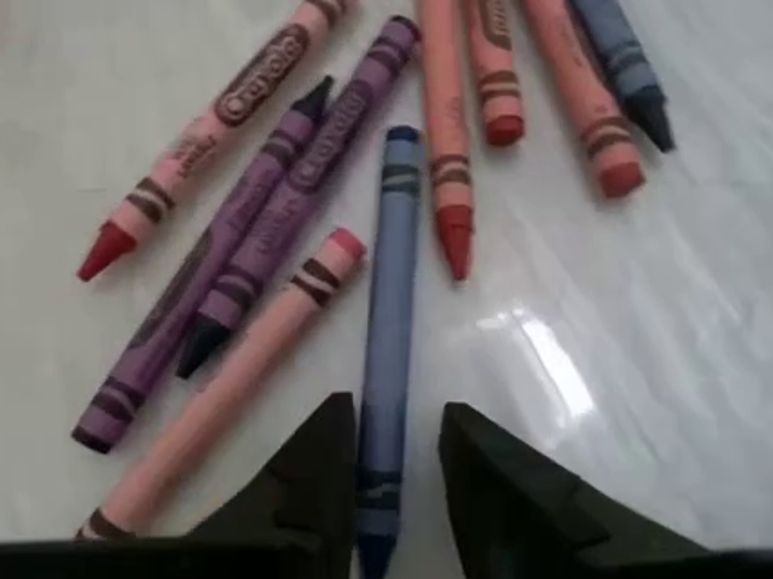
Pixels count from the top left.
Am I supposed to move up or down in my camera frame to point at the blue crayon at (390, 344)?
up

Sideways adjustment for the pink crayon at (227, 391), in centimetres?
left: 3.5 cm

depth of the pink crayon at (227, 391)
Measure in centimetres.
11.0 cm

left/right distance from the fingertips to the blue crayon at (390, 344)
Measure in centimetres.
left: 0.4 cm

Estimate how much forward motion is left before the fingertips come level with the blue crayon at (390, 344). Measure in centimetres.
0.6 cm

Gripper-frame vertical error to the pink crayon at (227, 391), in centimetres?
up: 0.6 cm

